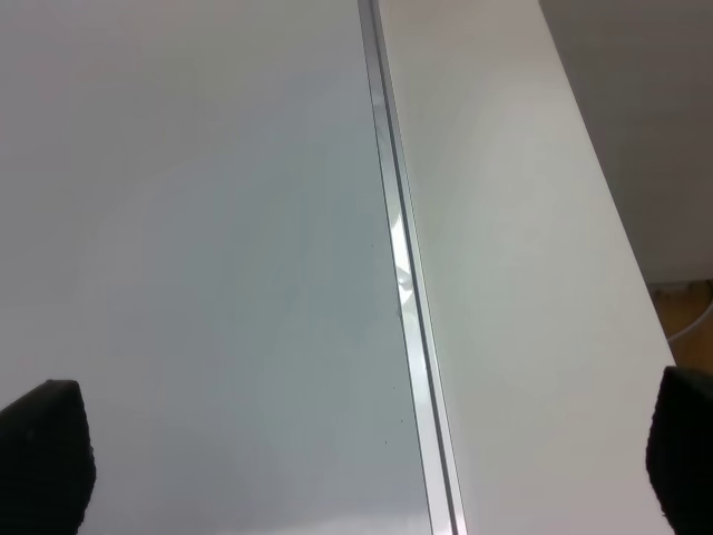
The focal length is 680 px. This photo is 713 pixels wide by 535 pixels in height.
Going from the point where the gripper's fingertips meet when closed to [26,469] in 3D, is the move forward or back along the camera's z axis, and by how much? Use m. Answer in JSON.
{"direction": "back", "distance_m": 0.023}

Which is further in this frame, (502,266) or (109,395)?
(502,266)

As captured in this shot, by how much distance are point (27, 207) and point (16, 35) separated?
225mm

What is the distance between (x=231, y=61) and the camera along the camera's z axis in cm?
64.6

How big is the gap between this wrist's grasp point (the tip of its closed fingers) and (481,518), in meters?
0.320

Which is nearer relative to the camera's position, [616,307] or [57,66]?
[616,307]

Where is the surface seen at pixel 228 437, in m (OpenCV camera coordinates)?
(-0.081, 0.105, 0.423)

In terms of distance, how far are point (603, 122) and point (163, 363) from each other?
2.789 feet

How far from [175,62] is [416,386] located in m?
0.385

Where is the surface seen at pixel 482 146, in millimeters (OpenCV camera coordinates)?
(112, -110, 615)

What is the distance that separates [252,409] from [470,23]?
1.641ft

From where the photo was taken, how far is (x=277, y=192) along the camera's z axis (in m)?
0.549

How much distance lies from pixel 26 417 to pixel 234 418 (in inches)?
13.33

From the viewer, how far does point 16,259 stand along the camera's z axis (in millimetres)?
485

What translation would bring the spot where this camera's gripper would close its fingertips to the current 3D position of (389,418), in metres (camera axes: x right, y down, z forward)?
(0.017, 0.067, 0.321)

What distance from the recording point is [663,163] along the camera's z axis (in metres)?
1.158

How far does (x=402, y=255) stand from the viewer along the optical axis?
1.721 ft

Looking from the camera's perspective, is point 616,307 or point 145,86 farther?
point 145,86

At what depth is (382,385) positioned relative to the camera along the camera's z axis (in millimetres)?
455

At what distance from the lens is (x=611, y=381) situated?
1.562 feet

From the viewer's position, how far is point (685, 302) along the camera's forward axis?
169.6 cm

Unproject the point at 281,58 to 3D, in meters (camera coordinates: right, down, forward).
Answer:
(-0.075, -0.202, 0.656)

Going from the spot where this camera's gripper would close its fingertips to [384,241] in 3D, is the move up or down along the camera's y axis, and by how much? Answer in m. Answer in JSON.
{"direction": "up", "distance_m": 0.051}

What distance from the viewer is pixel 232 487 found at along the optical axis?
0.404 m

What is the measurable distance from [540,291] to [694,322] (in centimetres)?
133.6

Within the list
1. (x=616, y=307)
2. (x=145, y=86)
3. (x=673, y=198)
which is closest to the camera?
(x=616, y=307)

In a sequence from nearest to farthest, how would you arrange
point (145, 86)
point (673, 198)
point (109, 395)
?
point (109, 395)
point (145, 86)
point (673, 198)
